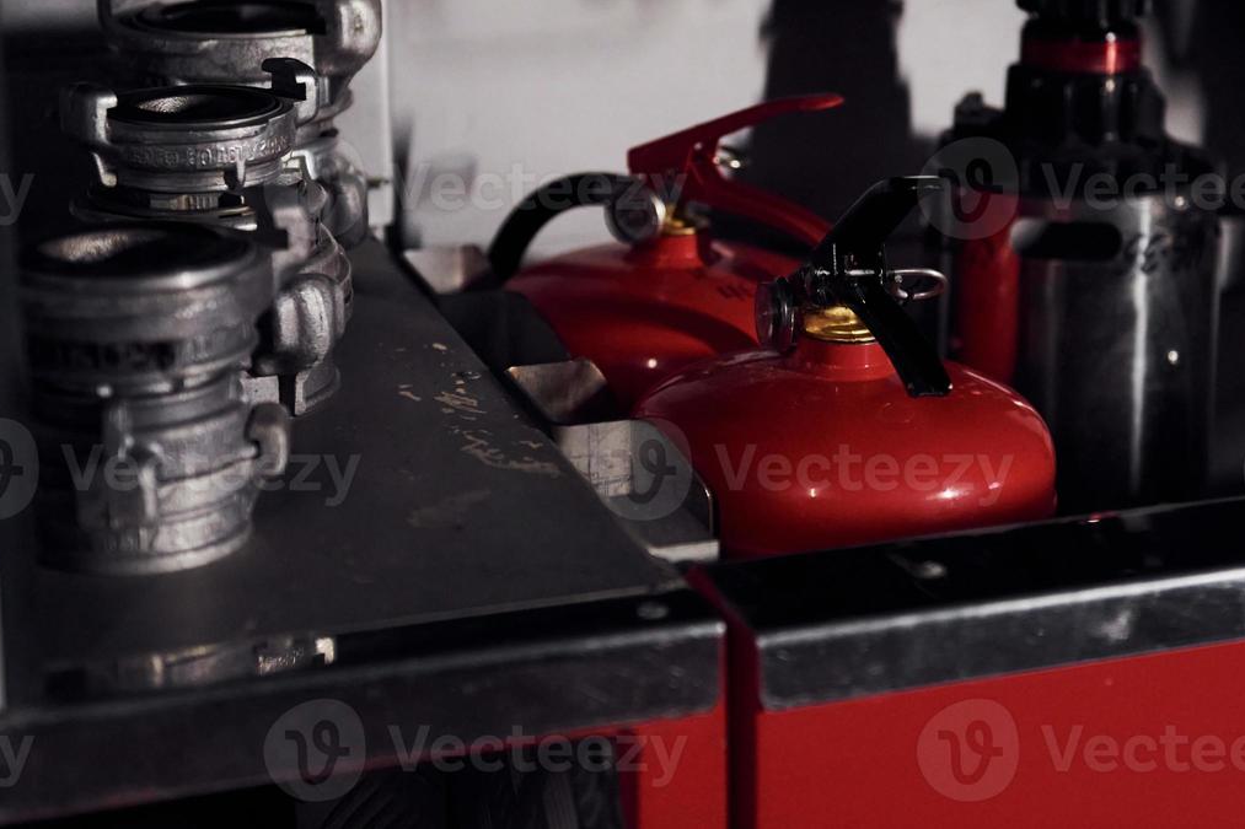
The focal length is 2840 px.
how wide the red fire extinguisher @ (853, 409) is, in metres? Roughly is fine. Digits only.
0.14
What distance is the black extinguisher lever @ (865, 283) from the camera at, in metres? Roughly is fine. Digits only.
1.04
